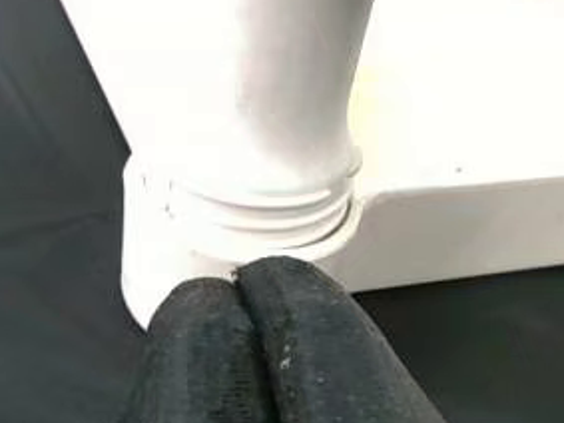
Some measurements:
Q: I need the actual distance from point (6, 398) to point (40, 206), not the on-screen one.
A: about 0.060 m
Q: Is point (48, 2) or is point (266, 384) the farther one from the camera?
A: point (48, 2)
Q: What is the depth value of point (66, 148)?
A: about 0.215 m
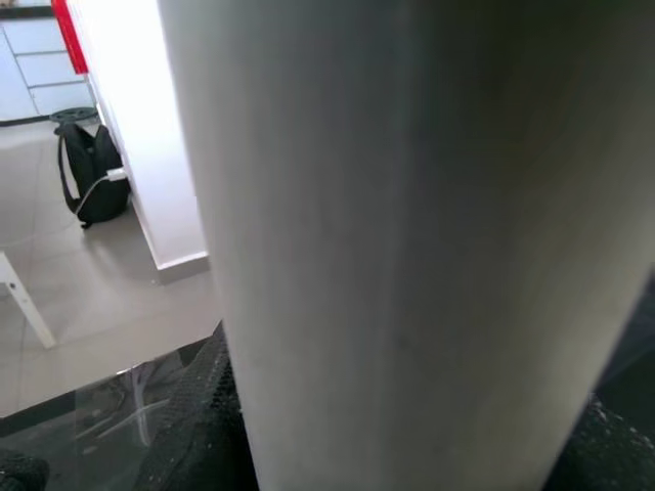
Q: I need the actual distance from point (318, 228) to point (575, 466), not the on-screen one.
A: about 0.055 m
Q: What is the depth value of point (573, 449)?
A: about 0.064 m
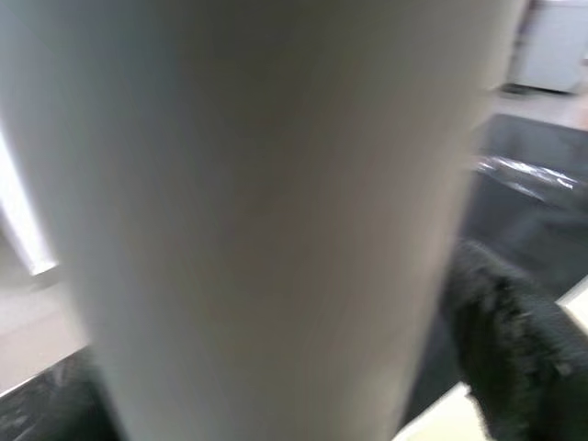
Q: I need the actual distance from point (383, 94) to point (321, 45), not the on-screen one.
A: about 0.010 m
Q: What is the depth value of point (287, 335)?
A: about 0.061 m
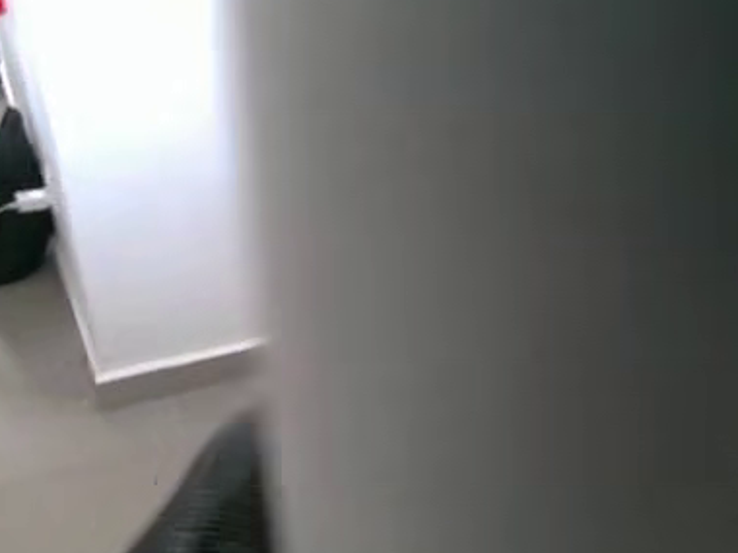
Q: I need the actual distance from point (393, 326) to point (298, 179), not the on-screen one.
A: about 0.014 m
Q: What is the depth value of point (298, 179)?
A: about 0.064 m
